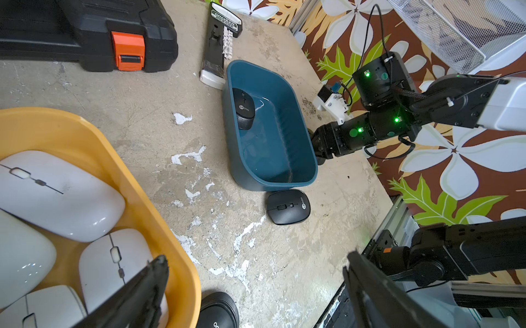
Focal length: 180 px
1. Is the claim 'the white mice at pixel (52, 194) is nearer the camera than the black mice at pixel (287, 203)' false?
no
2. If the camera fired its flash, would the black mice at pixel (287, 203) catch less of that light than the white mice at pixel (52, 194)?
yes
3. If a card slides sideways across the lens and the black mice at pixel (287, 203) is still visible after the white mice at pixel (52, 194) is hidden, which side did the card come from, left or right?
left
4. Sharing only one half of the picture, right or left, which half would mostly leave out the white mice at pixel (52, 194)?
right
